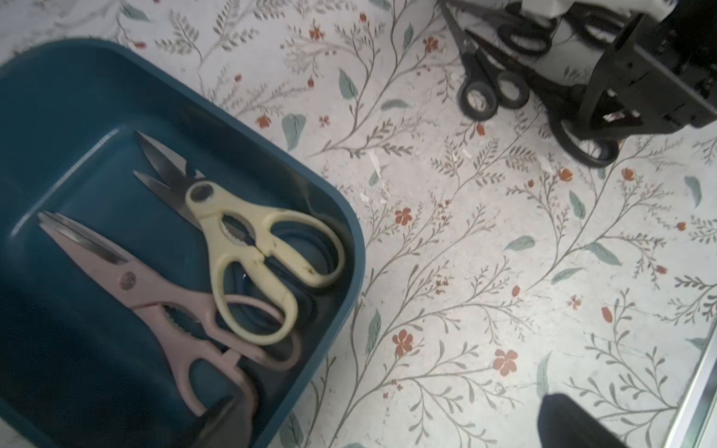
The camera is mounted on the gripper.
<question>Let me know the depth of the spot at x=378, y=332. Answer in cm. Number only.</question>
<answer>22</answer>
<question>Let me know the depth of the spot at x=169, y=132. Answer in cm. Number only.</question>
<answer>26</answer>
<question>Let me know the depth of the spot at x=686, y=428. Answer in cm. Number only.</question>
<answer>19</answer>
